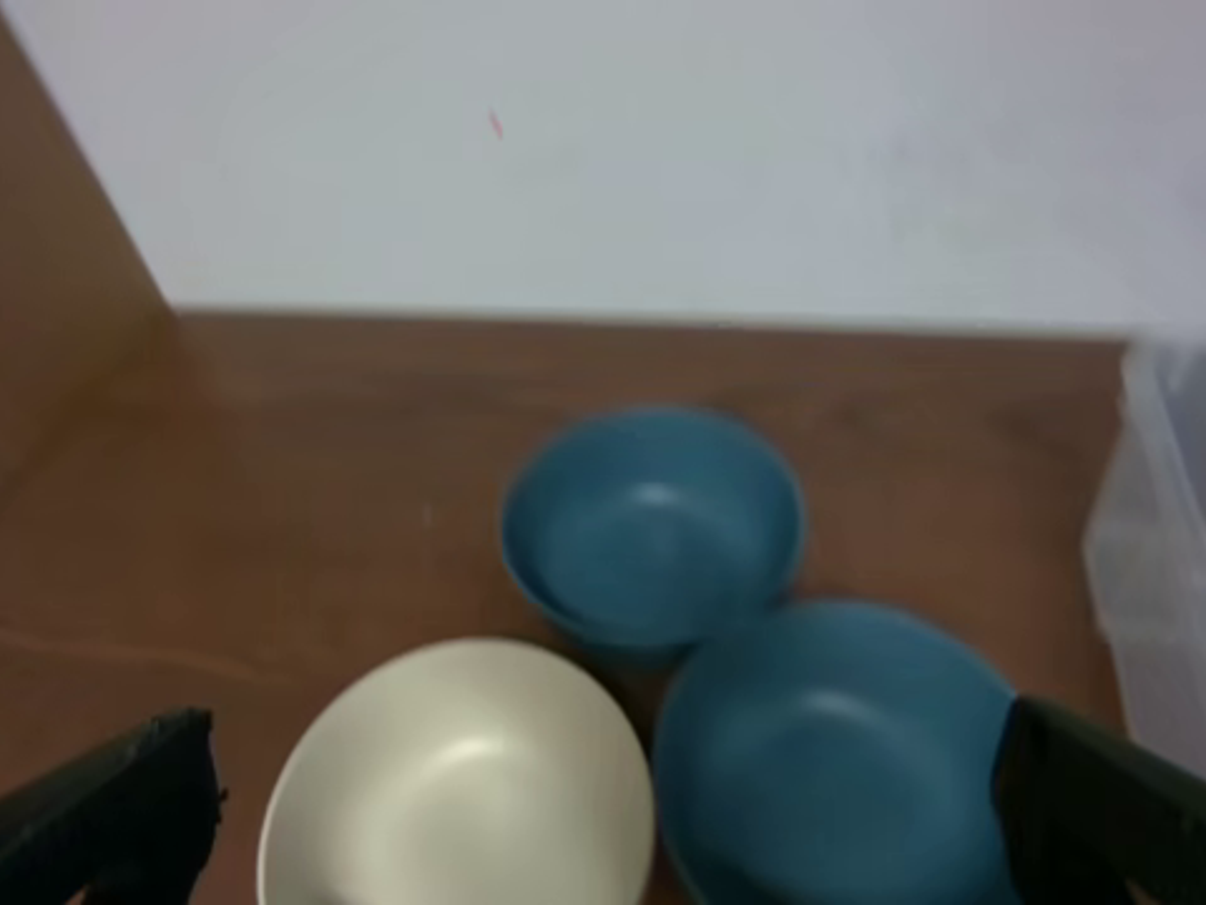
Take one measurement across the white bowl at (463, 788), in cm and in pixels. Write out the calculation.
Physical size ≈ 16.3 cm
Edges: (285, 771), (646, 771)
Apparent size = 646 - 285 = 361 px
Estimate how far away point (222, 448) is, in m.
0.61
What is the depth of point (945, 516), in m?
0.51
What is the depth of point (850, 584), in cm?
47.8
